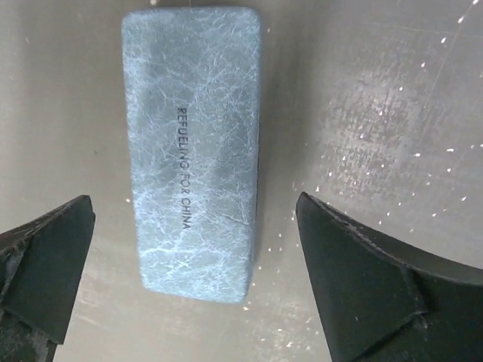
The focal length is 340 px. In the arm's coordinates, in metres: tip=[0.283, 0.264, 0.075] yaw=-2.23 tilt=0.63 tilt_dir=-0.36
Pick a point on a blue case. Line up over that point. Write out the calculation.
Blue case: pixel (191, 59)
Where the gripper would land: (207, 181)
Offset right in the image ≈ -0.007 m
Offset up in the image ≈ 0.060 m
Image right, in the arm's axes = (cos(yaw), sin(yaw)) = (cos(-2.23), sin(-2.23)) = (-0.612, -0.790)
Image up, in the arm's axes = (-sin(yaw), cos(yaw)) = (0.790, -0.612)
Move = offset right * image right + offset up * image up = -0.007 * (-0.612, -0.790) + 0.060 * (0.790, -0.612) = (0.052, -0.031) m
New position = tip + move = (0.283, 0.264) + (0.052, -0.031) = (0.335, 0.233) m
Length of the move = sqrt(0.052^2 + (-0.031)^2) = 0.061 m
Lined up before moving (within 0.02 m)? 0.061 >= 0.02, so no
